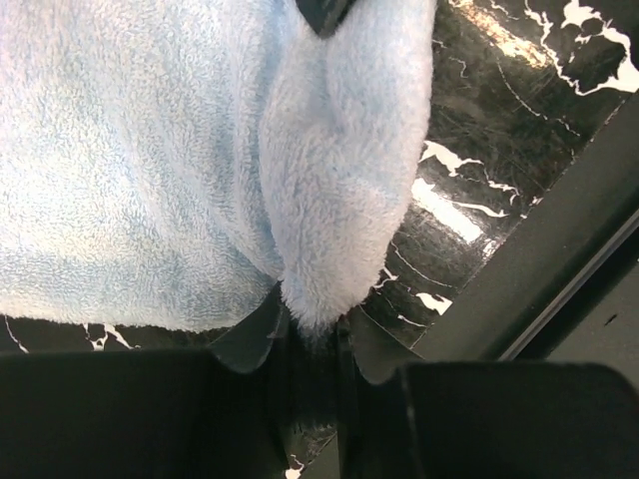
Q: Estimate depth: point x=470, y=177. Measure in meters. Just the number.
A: 0.146
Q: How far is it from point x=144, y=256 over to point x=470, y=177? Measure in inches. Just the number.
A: 4.8
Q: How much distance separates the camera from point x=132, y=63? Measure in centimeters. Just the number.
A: 13.2
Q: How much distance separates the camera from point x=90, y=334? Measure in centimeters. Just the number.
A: 16.7
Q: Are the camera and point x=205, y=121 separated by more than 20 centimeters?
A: No
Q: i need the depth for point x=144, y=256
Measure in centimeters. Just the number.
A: 13.7
